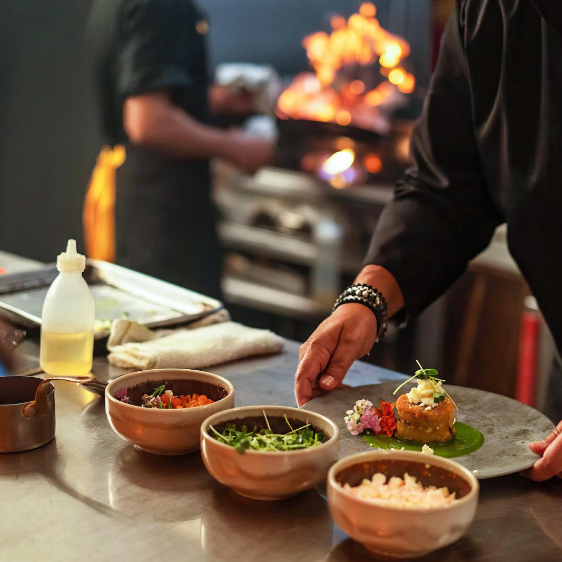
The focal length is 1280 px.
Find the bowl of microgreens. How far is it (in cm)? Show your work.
Location: (269, 450)
Endpoints: (201, 448), (338, 452)
Size in the image = √((338 - 201)² + (452 - 448)²) = 137 px
Physical size ≈ 13.1 cm
Distance = focal length · physical size / size in the image = 1280 · 13.1 / 137 = 122.4 cm
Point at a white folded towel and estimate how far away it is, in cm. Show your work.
Location: (187, 345)
Endpoints: (108, 349), (282, 342)
Size in the image = √((282 - 108)² + (349 - 342)²) = 174 px
Physical size ≈ 21.8 cm
Distance = focal length · physical size / size in the image = 1280 · 21.8 / 174 = 160.4 cm
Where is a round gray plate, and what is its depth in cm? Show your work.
Location: (474, 412)
Endpoints: (304, 404), (542, 437)
Size in the image = √((542 - 304)² + (437 - 404)²) = 240 px
Physical size ≈ 26.5 cm
Distance = focal length · physical size / size in the image = 1280 · 26.5 / 240 = 141.3 cm
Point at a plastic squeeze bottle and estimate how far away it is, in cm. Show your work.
Location: (67, 319)
Endpoints: (66, 373), (71, 240)
Size in the image = √((71 - 66)² + (373 - 240)²) = 133 px
Physical size ≈ 15.8 cm
Distance = focal length · physical size / size in the image = 1280 · 15.8 / 133 = 152.1 cm
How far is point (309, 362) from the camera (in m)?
1.447
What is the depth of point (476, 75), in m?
1.629
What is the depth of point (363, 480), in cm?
119.4
